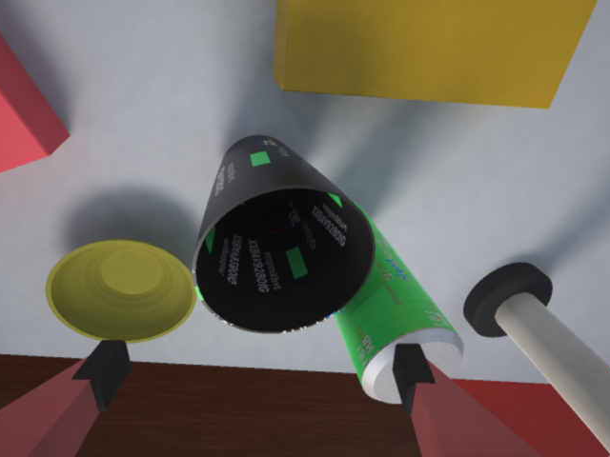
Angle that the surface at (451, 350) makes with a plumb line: 89°
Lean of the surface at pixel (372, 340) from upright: 0°
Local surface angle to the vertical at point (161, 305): 48°
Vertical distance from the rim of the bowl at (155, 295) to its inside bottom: 0.024 m
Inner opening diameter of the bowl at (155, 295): 0.083 m
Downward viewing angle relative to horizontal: 55°
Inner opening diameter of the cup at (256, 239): 0.076 m
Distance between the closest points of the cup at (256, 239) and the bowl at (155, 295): 0.042 m
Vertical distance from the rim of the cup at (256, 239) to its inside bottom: 0.100 m
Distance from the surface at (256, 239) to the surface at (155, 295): 0.101 m
